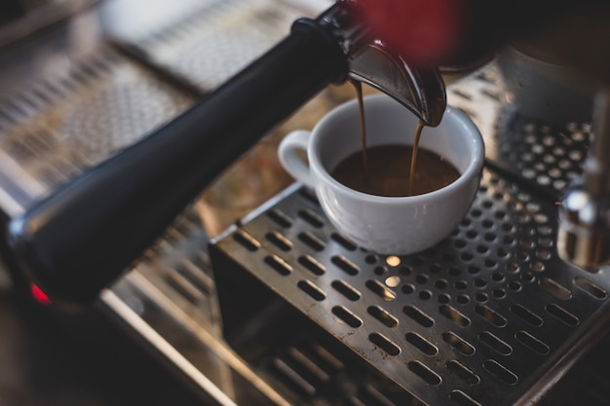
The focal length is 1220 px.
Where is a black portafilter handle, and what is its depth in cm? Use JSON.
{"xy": [166, 170], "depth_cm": 39.2}
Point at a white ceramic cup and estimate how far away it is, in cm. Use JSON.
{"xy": [379, 209], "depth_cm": 44.5}
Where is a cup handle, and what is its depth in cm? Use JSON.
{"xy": [293, 159], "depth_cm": 49.7}
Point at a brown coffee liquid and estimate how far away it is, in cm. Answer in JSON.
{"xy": [396, 171], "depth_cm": 48.0}
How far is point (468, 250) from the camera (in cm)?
48.0
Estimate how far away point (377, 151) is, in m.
0.489
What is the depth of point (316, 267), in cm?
48.1
